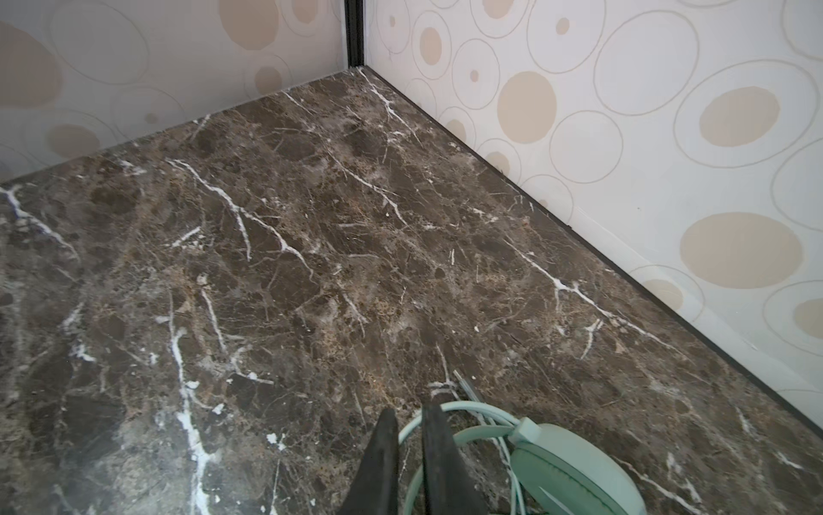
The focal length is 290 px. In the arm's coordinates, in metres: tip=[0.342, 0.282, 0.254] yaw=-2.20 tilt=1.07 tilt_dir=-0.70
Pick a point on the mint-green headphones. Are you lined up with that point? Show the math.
Mint-green headphones: at (575, 472)
Going straight down, the gripper lands at: (379, 451)
Gap right in the picture ~ 0.148 m
Gap up in the picture ~ -0.018 m
Picture right, in the arm's axes = (cos(yaw), sin(yaw)) = (cos(-2.20), sin(-2.20)) = (-0.589, -0.808)
Picture up, in the arm's axes = (-sin(yaw), cos(yaw)) = (0.808, -0.589)
Move = gap right * picture right + gap up * picture up = 0.148 * (-0.589, -0.808) + (-0.018) * (0.808, -0.589) = (-0.102, -0.109) m
New position = tip + move = (0.342, 0.282) + (-0.102, -0.109) = (0.240, 0.173) m
Length of the move = sqrt((-0.102)**2 + (-0.109)**2) = 0.149 m
Lined up (within 0.02 m)? 0.149 >= 0.02, so no
